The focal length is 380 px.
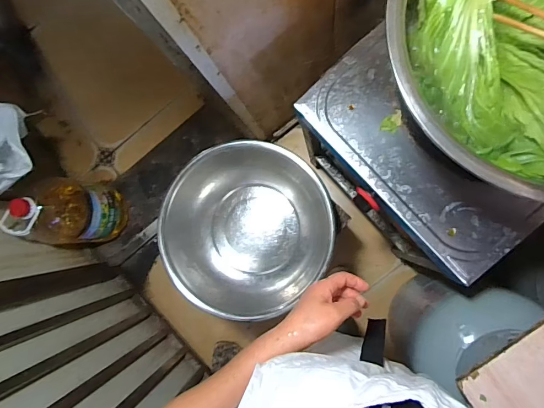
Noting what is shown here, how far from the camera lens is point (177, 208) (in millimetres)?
797

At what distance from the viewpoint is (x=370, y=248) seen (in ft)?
4.238

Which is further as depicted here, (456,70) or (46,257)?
(46,257)

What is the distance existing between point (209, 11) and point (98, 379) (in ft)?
2.849

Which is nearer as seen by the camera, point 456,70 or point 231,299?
point 456,70

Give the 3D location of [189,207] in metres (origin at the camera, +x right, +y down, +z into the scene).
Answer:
(-0.176, 0.007, 0.825)

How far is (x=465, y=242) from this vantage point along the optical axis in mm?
646

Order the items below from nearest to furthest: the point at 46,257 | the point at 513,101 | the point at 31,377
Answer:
1. the point at 513,101
2. the point at 31,377
3. the point at 46,257

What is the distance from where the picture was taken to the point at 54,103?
1521 millimetres

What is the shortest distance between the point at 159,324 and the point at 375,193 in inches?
36.90

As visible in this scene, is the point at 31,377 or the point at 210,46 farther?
the point at 31,377

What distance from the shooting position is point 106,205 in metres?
1.246

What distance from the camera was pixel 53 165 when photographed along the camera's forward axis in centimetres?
141.5

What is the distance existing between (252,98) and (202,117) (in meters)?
0.420

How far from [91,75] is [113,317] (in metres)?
0.930

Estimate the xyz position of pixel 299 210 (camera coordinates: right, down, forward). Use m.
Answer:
(0.060, 0.015, 0.844)

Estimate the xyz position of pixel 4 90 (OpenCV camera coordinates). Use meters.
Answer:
(-0.975, -0.412, 1.393)

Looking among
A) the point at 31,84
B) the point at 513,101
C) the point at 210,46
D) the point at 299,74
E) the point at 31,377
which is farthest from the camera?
the point at 31,84

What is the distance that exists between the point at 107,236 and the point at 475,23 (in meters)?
1.204

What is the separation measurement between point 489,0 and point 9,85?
61.54 inches

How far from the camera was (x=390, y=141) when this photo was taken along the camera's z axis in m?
0.671

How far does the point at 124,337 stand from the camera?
1177 mm

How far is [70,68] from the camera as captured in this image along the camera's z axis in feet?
4.874
